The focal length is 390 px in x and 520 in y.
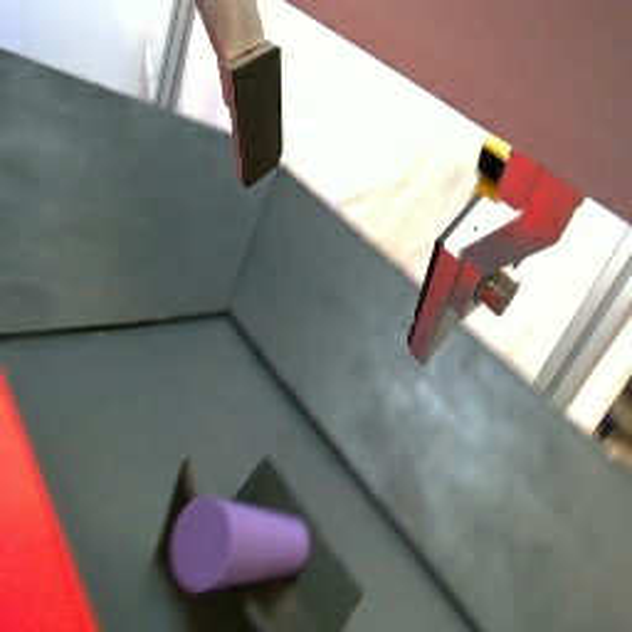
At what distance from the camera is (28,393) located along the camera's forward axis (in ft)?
1.071

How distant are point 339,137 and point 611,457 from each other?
1.687ft

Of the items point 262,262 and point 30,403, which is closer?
point 30,403

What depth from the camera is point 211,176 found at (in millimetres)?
545

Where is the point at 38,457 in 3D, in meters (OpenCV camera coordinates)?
(-0.207, 0.080, 0.293)

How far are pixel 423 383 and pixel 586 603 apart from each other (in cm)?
21.7

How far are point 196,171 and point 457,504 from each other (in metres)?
0.448

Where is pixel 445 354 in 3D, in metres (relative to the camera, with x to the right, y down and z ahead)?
(0.171, 0.033, 0.482)

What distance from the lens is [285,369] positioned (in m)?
0.501

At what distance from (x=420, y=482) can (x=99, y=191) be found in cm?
42.8

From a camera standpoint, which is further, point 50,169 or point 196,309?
point 196,309

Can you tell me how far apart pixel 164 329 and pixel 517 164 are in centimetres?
44.5

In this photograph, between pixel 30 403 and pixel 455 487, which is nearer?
pixel 30 403

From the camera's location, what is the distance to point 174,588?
0.894ft

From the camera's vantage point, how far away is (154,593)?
26.6cm

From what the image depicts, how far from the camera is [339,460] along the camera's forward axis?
17.90 inches

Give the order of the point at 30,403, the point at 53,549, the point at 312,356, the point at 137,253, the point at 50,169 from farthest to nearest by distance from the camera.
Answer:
the point at 312,356, the point at 137,253, the point at 50,169, the point at 30,403, the point at 53,549

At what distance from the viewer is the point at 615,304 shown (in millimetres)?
446

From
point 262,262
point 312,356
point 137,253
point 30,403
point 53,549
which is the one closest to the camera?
point 53,549

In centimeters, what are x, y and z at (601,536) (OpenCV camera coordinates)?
(29.3, 16.4, 38.3)

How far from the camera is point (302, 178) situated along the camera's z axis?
70.8 centimetres

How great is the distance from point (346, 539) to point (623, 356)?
14.25 inches

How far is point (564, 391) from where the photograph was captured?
478mm
